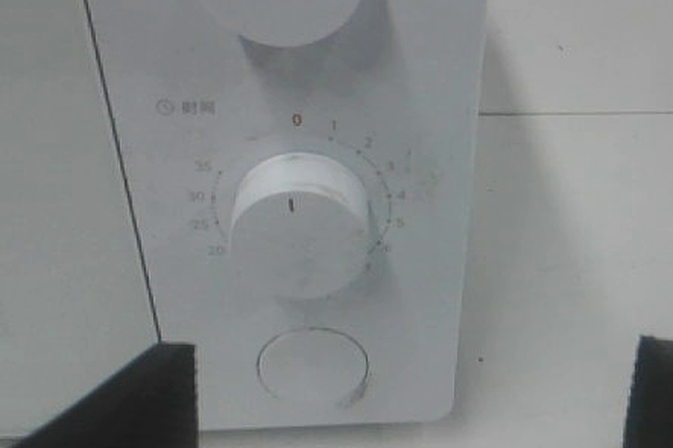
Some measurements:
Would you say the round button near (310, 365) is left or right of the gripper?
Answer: Left
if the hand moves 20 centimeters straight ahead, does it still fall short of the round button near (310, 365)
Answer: No
